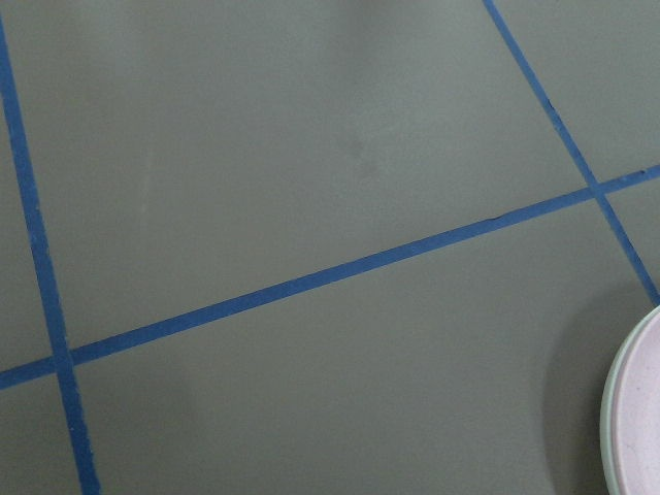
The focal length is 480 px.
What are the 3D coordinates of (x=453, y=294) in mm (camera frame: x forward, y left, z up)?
(335, -86, -31)

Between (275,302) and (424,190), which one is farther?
(424,190)

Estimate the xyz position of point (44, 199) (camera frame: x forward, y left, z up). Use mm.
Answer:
(311, 186, 33)

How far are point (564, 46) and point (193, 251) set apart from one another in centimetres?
37.0

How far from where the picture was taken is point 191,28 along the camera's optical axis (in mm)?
371

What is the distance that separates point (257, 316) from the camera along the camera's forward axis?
0.309 metres

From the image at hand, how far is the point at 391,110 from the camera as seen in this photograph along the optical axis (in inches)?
14.82

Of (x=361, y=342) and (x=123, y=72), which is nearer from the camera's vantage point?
(x=361, y=342)

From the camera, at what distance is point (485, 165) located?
374 millimetres

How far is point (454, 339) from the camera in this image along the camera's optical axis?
12.78 inches

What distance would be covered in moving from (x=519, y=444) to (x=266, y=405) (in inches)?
6.46

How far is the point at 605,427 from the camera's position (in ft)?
0.980

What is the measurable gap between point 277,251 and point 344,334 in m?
0.072

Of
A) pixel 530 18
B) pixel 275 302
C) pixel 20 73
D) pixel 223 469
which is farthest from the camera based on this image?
pixel 530 18

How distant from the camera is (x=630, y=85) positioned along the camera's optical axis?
0.427 meters

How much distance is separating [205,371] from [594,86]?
15.68 inches

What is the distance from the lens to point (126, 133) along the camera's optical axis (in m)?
0.335

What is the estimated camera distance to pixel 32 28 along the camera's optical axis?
350 mm

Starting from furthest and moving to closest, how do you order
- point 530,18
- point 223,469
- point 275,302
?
point 530,18
point 275,302
point 223,469

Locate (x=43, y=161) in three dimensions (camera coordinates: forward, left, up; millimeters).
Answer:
(319, 191, 59)

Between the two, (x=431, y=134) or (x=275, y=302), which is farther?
(x=431, y=134)

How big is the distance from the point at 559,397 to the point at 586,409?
0.066 feet

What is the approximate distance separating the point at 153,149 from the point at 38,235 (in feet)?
0.302
